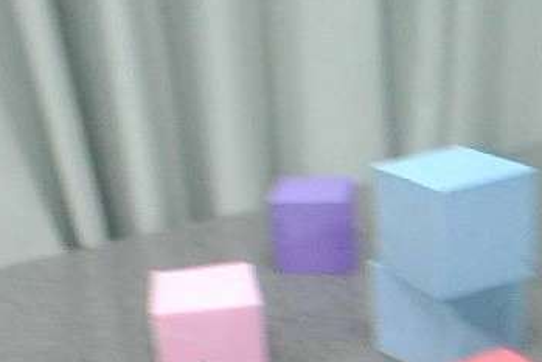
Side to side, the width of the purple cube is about 6 centimetres.
